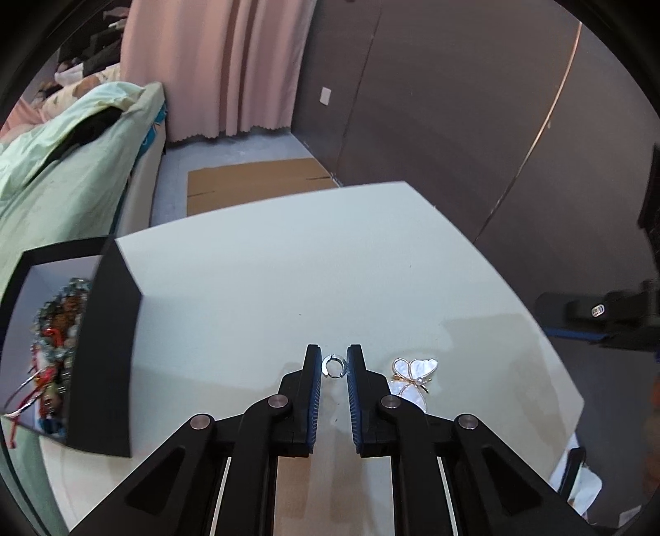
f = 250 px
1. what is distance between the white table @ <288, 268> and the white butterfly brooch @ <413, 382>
Looks like 4.7 inches.
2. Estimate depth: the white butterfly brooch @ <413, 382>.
Somewhere near 5.9 inches.
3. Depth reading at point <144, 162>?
I'd estimate 23.0 inches.
